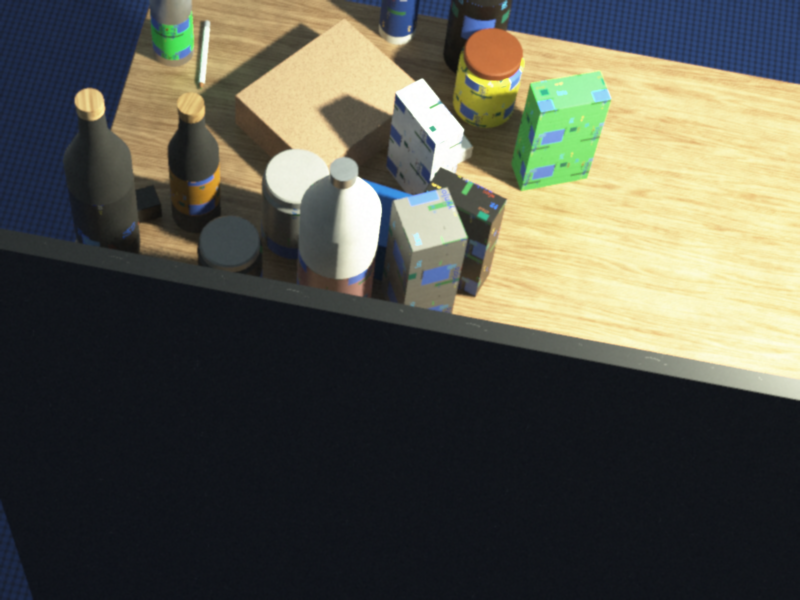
Q: What's the depth to the jar at 488,78? No need to be exact.
A: 2.2 metres
Q: What distance separates the bottle at 193,168 from the jar at 488,78? No need to be exact.
A: 0.4 metres
Q: Is the camera more than 1 metre away from the bottle at 193,168?
A: Yep
Q: distance camera the pencil at 204,53
No need to be exact.
A: 2.3 metres
Q: depth from camera for the spot at 549,156
No need to be exact.
A: 2.2 metres
Q: What distance is the cube at 148,204 from the camera at? No need to be exact.
A: 2.1 metres
